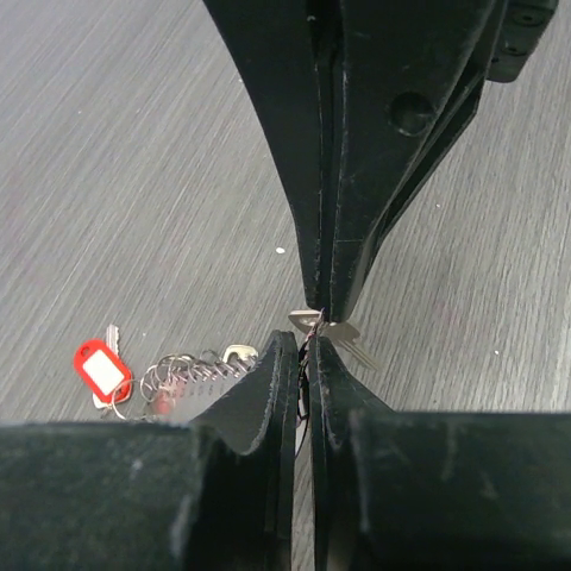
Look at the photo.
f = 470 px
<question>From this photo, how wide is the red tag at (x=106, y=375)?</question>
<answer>~2.3 centimetres</answer>
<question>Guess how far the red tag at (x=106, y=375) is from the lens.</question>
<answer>~27.1 centimetres</answer>
